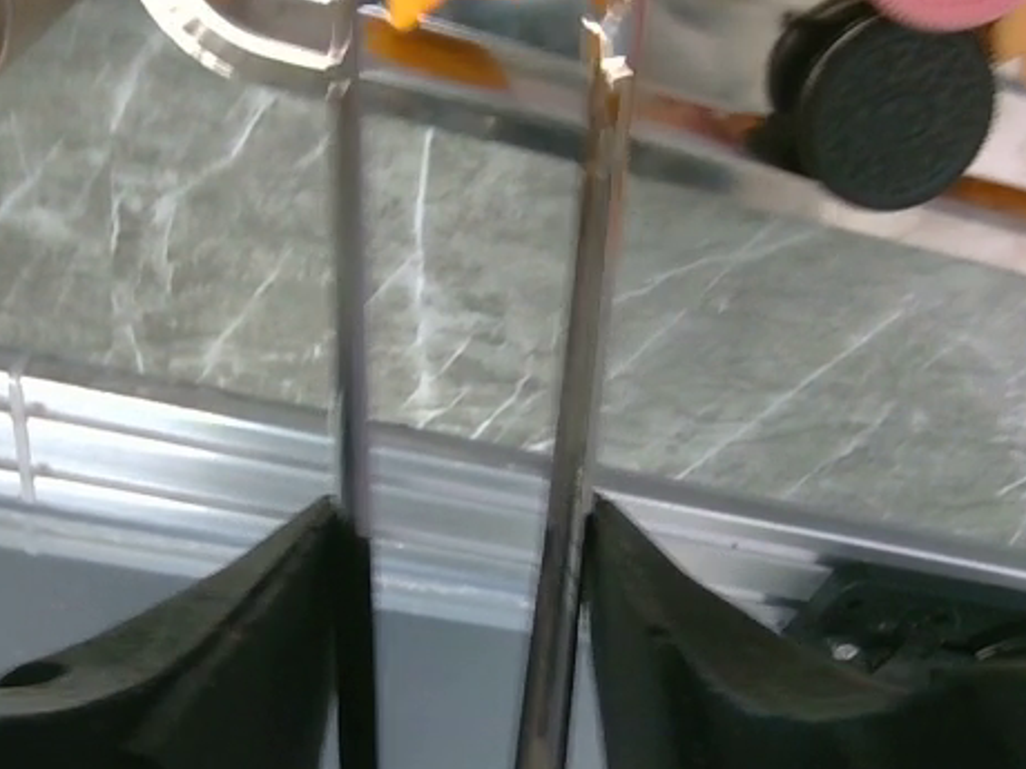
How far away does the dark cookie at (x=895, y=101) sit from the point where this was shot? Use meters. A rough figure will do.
0.20 m
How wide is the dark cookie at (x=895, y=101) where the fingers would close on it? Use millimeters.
54 mm
